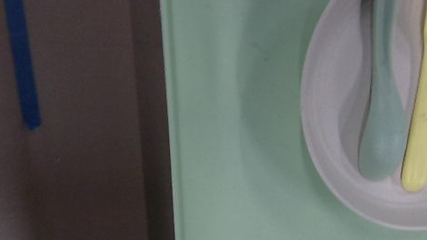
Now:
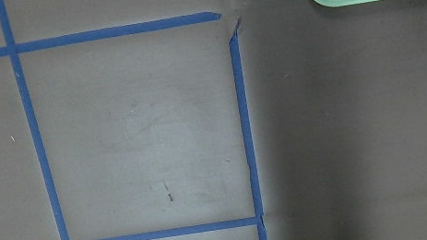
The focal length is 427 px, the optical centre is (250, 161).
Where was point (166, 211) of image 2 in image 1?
out of view
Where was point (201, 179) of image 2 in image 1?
out of view
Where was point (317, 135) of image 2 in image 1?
out of view
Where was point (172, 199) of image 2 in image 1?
out of view
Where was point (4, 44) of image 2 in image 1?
out of view
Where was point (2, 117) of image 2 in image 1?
out of view
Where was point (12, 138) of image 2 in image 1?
out of view
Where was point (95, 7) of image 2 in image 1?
out of view
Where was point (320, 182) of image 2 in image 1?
out of view
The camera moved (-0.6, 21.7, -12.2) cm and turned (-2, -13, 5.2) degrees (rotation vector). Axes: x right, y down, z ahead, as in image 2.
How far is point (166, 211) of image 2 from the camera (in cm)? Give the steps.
Match in image 1: out of view, so can't triangulate
Estimated depth ≈ 50.5 cm
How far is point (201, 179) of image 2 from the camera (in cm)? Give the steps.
Match in image 1: out of view, so can't triangulate
Estimated depth ≈ 49.5 cm
